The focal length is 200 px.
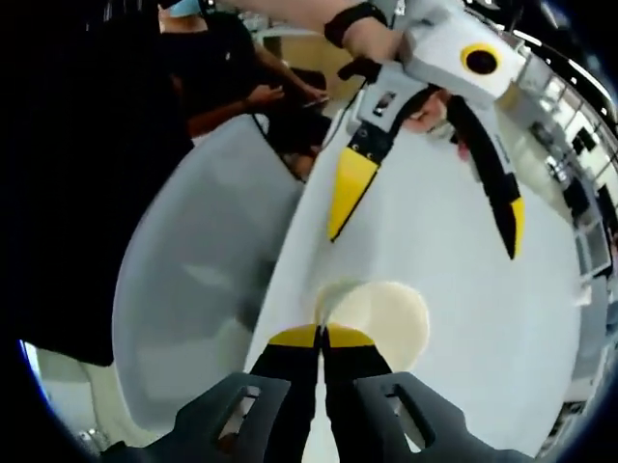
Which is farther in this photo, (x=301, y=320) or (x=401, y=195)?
(x=401, y=195)

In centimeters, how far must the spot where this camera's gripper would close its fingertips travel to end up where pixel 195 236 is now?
18.3

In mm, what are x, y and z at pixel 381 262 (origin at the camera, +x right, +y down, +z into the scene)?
(95, 42, 298)

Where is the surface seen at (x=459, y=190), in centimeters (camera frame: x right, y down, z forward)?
(30.6, -9.7, 36.5)

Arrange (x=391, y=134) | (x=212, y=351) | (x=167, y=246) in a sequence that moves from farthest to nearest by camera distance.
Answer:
1. (x=212, y=351)
2. (x=167, y=246)
3. (x=391, y=134)

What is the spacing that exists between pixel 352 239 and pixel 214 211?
7.93 inches

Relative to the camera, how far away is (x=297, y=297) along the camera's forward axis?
0.28 metres

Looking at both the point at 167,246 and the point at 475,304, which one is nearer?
the point at 167,246

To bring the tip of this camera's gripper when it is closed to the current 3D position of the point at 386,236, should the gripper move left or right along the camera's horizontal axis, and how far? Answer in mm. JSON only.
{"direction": "right", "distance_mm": 97}

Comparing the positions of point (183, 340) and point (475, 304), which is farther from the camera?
point (475, 304)

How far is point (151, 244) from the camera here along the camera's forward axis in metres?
0.16

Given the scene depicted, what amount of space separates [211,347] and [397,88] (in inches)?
13.53

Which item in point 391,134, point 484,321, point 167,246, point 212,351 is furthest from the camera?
point 484,321

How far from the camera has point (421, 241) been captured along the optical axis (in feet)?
1.03

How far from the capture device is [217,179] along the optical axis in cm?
21.9

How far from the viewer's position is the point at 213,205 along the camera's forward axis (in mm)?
223

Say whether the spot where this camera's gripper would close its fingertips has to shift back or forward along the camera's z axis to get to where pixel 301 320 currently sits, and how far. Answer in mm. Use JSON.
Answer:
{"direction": "forward", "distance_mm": 135}

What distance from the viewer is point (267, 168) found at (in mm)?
288

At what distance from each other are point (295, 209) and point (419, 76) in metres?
0.29

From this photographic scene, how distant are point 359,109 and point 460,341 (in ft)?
1.16

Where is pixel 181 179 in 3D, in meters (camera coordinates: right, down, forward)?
(-0.148, -0.059, 0.179)

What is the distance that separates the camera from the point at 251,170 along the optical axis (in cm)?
26.2

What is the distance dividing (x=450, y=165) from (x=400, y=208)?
215mm

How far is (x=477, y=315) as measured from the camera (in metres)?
0.26

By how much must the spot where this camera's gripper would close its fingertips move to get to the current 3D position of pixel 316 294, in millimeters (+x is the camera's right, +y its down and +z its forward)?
(-15, 28, 149)

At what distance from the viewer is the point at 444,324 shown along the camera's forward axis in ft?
0.84

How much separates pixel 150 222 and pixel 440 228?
428mm
